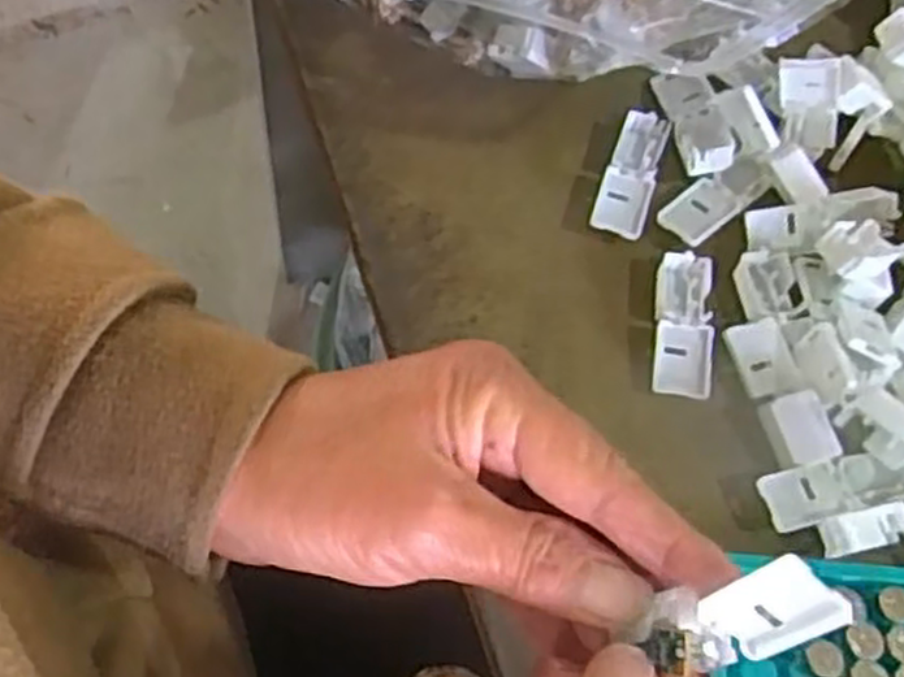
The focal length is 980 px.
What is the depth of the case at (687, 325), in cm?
36.0
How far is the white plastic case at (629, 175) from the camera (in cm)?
38.7
